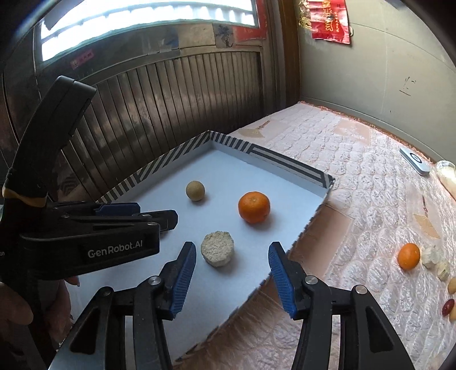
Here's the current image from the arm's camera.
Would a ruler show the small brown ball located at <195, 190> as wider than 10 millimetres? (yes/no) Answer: Yes
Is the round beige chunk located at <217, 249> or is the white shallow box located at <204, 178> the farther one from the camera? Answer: The white shallow box
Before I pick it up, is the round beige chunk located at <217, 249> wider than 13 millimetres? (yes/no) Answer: Yes
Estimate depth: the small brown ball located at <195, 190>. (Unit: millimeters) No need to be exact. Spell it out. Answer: Two hundred twelve millimetres
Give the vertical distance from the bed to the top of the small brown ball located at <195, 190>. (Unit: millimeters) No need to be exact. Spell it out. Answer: Twenty-five millimetres
